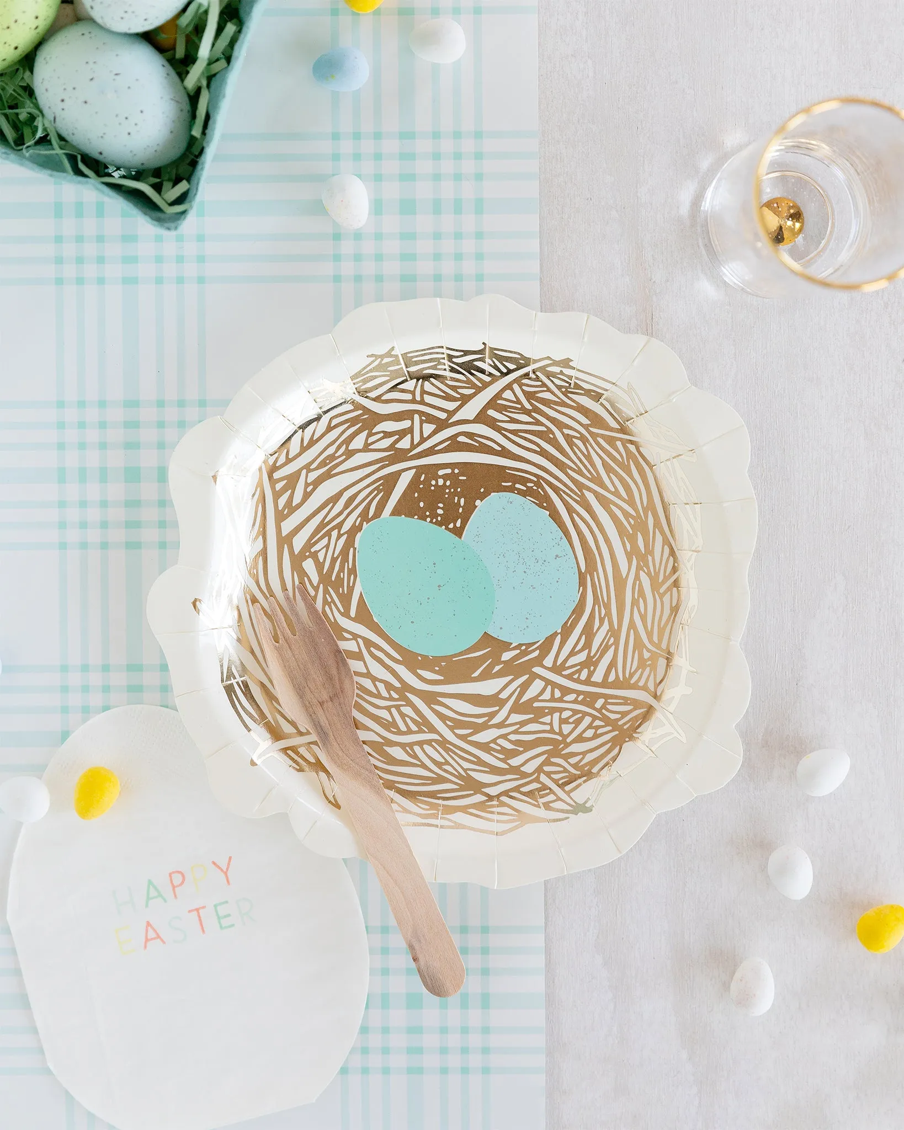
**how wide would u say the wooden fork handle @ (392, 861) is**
Approx. 0.015 m

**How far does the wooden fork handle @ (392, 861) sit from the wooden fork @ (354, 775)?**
Approx. 0.034 m

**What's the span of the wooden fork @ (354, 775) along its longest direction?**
Approx. 0.161 m

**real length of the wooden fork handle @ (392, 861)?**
Approx. 0.109 m

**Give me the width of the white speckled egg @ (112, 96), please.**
Approx. 0.042 m

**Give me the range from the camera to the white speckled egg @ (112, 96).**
Approx. 0.349 m

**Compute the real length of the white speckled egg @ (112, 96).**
Approx. 0.059 m

